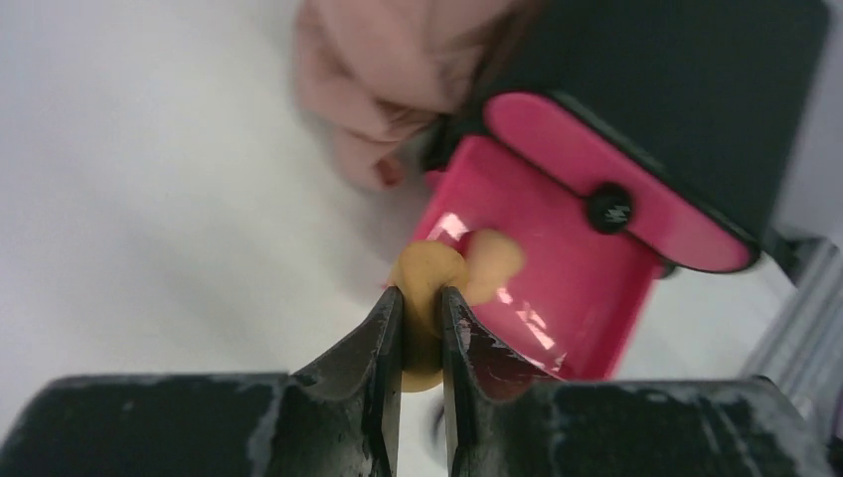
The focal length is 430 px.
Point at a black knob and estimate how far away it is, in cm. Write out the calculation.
Position in the image: (609, 199)
Edges: (609, 184), (609, 234)
Apparent span = 234 − 184 = 50 px
Real span ≈ 2.8 cm
Depth = focal length × real span / apparent span = 430 × 2.8 / 50 = 24.1 cm
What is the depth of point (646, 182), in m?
0.228
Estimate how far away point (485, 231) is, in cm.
29.0
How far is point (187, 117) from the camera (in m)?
0.329
